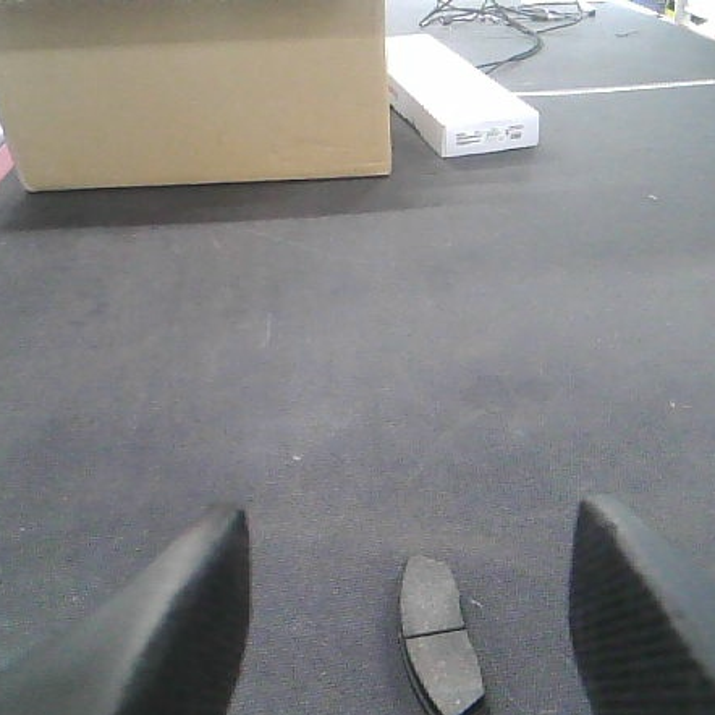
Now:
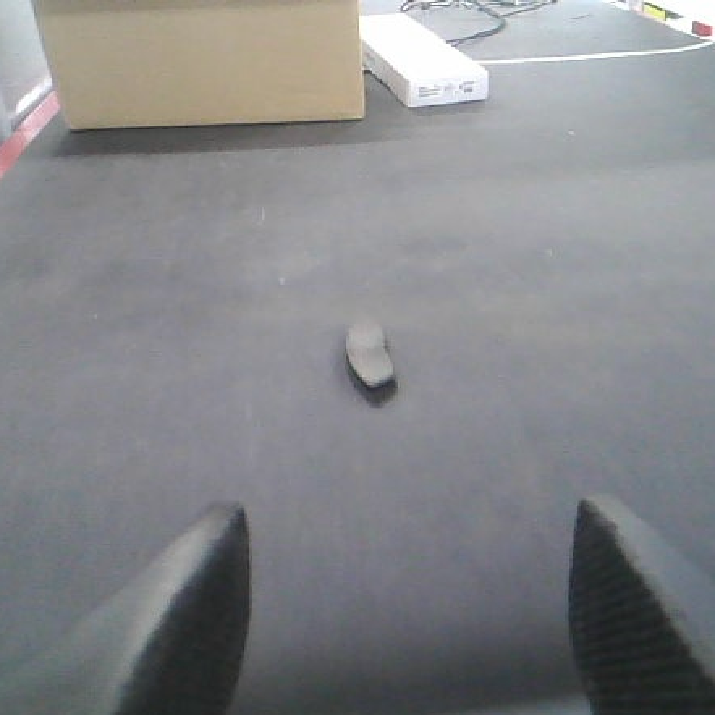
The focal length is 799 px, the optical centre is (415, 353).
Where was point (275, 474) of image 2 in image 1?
out of view
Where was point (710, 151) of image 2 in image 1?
out of view
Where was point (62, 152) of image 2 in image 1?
[13, 224]
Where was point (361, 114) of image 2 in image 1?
[387, 169]
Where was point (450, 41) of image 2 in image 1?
[482, 66]
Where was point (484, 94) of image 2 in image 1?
[534, 140]
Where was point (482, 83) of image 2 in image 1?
[533, 127]
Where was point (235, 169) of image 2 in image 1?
[231, 252]
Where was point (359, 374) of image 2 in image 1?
[427, 687]
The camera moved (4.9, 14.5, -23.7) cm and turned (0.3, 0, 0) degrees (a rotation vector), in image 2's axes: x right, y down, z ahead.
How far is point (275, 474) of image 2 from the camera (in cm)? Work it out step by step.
Same point in image 1: out of view, so can't triangulate
Estimated depth ≈ 53.8 cm
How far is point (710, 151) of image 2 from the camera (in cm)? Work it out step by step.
Same point in image 1: out of view, so can't triangulate
Estimated depth ≈ 108.1 cm
